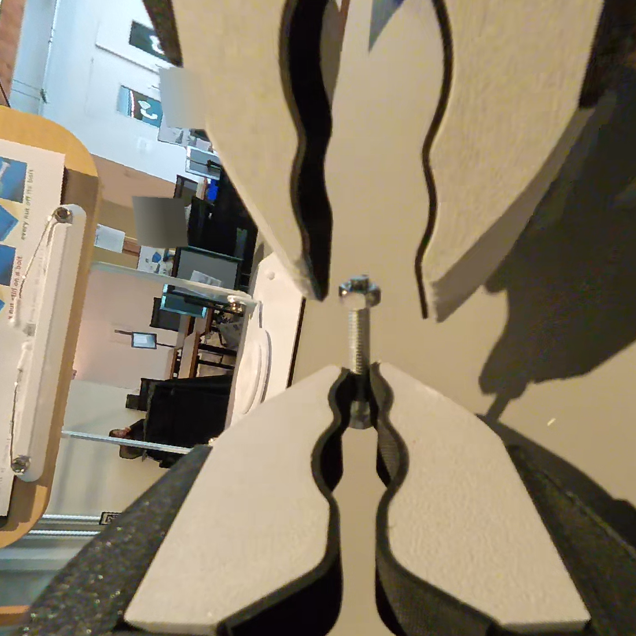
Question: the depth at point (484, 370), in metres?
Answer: 0.152

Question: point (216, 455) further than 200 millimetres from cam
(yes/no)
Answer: no

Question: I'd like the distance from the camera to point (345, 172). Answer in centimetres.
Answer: 32.3

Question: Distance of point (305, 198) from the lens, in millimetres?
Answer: 110

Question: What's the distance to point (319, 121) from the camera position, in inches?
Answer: 4.2

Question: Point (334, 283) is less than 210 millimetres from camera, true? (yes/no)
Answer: no

